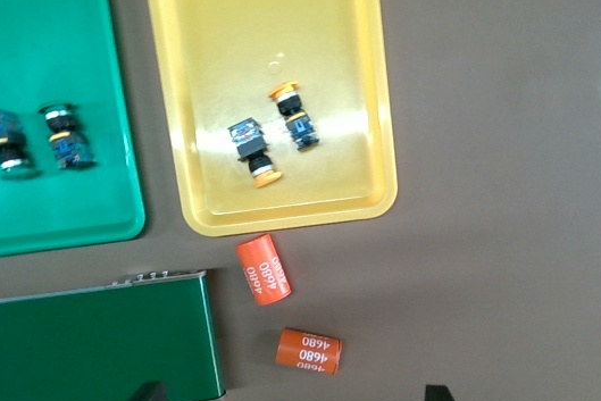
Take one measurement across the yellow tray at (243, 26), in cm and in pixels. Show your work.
Actual size ≈ 26.3 cm
Edge pixels: (165, 100), (386, 79)
Size in the image = √((386 - 165)² + (100 - 79)²) = 222 px
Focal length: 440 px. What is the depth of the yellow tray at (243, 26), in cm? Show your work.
Depth = focal length · actual size / size in the image = 440 · 26.3 / 222 = 52.1 cm
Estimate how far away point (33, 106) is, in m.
0.541
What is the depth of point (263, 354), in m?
0.592
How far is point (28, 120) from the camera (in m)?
0.543
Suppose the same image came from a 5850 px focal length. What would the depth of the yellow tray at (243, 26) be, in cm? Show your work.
Depth = focal length · actual size / size in the image = 5850 · 26.3 / 222 = 693.0 cm
